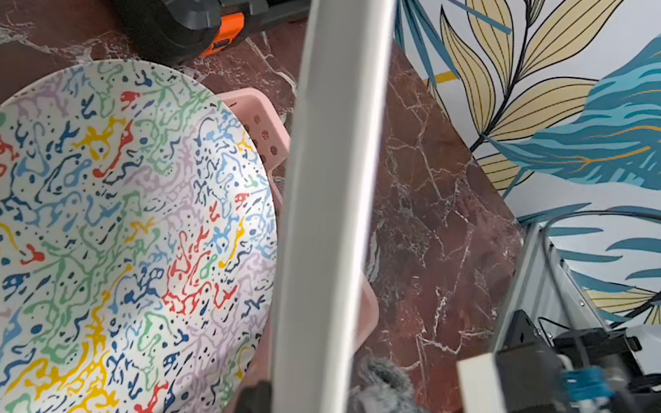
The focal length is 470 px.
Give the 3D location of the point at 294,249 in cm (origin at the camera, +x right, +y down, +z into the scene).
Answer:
(-0.6, 0.5, 6.9)

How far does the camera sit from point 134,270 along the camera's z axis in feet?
1.009

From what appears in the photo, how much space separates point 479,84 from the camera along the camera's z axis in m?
0.811

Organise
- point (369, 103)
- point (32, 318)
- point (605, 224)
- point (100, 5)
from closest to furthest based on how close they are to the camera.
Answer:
point (369, 103) → point (32, 318) → point (100, 5) → point (605, 224)

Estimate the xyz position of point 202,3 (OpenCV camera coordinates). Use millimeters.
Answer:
(-116, -170, 393)

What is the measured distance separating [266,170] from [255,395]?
13.08 inches

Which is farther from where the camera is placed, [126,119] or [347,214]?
[126,119]

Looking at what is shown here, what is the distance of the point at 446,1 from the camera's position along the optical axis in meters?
0.775

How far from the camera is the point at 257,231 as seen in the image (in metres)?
0.398

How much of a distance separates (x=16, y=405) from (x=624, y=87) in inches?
31.16

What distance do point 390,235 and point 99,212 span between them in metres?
0.376

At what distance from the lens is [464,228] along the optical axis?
0.716 metres

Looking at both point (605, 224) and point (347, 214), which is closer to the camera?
point (347, 214)

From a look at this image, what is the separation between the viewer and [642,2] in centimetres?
65.4

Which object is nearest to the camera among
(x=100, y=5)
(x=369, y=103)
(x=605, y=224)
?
(x=369, y=103)

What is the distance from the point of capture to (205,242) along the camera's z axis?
1.174 ft

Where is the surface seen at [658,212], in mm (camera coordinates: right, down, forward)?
(484, 1, 779)

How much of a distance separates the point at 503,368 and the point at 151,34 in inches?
14.07

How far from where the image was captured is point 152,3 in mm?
378

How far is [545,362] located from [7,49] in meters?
0.412

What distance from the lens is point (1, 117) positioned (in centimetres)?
22.9

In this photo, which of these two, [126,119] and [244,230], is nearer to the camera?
[126,119]

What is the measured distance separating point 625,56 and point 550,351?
58.8 centimetres
